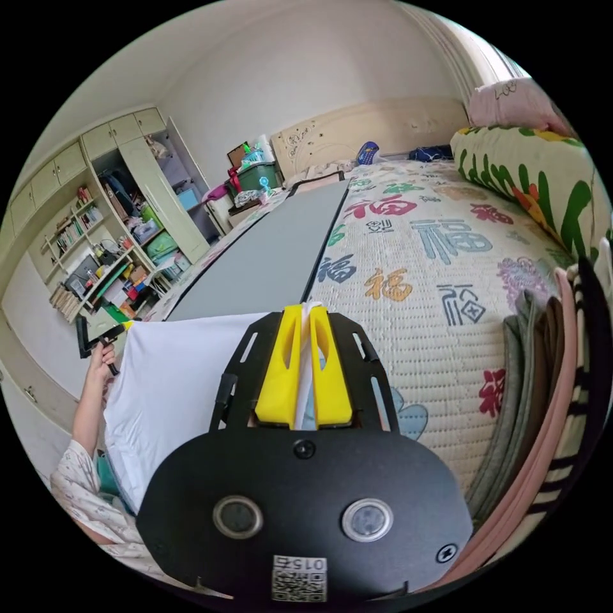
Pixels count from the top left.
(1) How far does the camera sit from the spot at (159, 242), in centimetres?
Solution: 220.8
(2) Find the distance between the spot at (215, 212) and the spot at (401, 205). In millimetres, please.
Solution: 2767
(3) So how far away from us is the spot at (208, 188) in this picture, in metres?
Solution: 2.464
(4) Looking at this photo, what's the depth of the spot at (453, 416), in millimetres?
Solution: 140
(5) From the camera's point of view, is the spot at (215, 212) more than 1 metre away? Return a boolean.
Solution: true
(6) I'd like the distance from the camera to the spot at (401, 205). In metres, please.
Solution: 0.502
